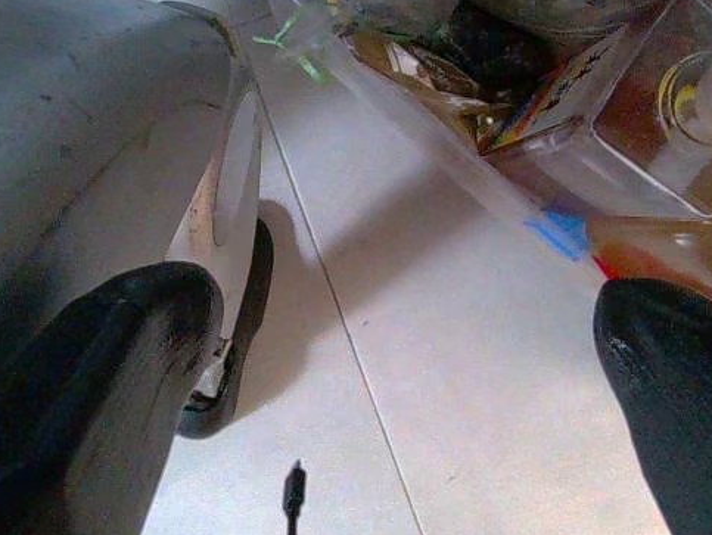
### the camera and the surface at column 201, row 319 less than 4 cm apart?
No.

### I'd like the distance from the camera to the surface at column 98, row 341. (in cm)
7.1 cm.

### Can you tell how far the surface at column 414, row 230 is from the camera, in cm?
59.4 cm.

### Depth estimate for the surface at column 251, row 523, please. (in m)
0.596 m.

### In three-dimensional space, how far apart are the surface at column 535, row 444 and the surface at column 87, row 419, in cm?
58.5 cm.

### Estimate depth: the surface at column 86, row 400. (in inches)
2.5 in.

